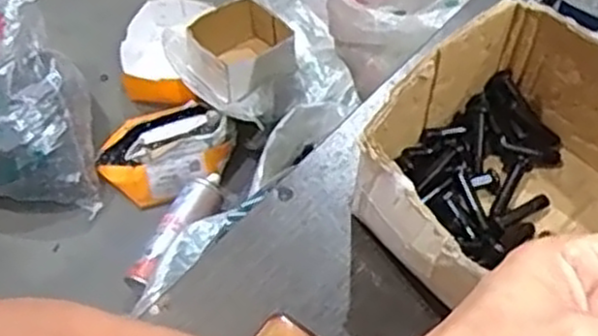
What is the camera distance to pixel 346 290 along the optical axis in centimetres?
38.8

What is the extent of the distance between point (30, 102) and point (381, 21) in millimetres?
579

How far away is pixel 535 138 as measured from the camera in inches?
16.85

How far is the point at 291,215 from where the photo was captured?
414 millimetres

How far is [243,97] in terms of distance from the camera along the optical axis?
3.686 feet

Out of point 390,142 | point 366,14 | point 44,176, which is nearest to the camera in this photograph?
point 390,142

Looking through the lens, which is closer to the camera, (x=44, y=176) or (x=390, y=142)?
(x=390, y=142)

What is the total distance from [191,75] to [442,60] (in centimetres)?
83.6

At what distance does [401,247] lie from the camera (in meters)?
0.354

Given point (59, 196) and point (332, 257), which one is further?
point (59, 196)

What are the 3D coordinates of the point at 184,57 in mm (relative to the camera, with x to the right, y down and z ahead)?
(-180, -174, 1181)

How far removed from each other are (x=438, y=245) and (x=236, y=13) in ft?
3.101

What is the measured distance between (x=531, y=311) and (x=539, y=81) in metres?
0.214

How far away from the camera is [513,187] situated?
413mm

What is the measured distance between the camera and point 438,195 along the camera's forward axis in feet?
1.310

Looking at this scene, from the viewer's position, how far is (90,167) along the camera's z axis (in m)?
1.150

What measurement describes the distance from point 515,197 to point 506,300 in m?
0.166

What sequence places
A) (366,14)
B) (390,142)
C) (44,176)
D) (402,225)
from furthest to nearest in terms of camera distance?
1. (44,176)
2. (366,14)
3. (390,142)
4. (402,225)

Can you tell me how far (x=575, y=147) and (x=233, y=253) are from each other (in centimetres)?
20.2

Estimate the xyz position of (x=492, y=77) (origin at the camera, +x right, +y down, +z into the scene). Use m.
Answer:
(0.112, -0.052, 0.434)

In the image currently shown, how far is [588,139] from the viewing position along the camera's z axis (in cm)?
42.1

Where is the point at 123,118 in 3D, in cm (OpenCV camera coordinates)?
(-29.1, -8.2, 124.6)
